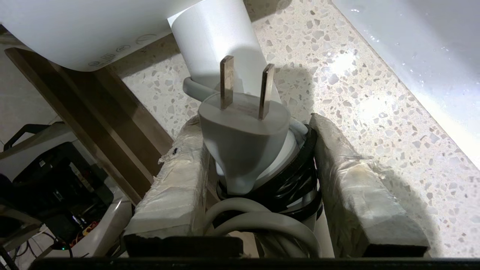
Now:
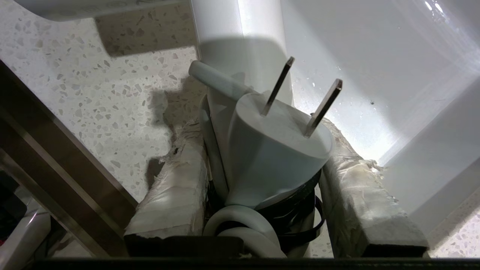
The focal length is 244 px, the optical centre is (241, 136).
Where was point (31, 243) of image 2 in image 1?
[117, 226]
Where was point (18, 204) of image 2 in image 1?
[107, 192]
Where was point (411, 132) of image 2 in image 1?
out of view
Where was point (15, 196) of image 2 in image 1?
[105, 185]
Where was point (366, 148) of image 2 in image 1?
out of view
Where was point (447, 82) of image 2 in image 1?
out of view
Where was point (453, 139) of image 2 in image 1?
out of view
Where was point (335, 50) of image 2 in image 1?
[442, 27]
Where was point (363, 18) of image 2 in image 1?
out of view
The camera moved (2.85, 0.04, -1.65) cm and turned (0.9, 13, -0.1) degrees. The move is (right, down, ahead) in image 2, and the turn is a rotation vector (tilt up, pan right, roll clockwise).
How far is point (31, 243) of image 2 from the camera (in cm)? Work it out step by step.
Same point in image 1: (117, 226)
Lens distortion: small
Corrected for the turn = (117, 226) rotated by (-0.9, -13, 0.1) degrees = (35, 245)
Parallax in x = 35 - 31 = 4 px, too small to triangulate
Estimated depth: about 73.0 cm
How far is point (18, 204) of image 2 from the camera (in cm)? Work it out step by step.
Same point in image 1: (107, 192)
Lens distortion: small
Corrected for the turn = (107, 192) rotated by (-0.9, -13, 0.1) degrees = (22, 206)
Parallax in x = 22 - 18 = 4 px, too small to triangulate
Estimated depth: about 70.8 cm
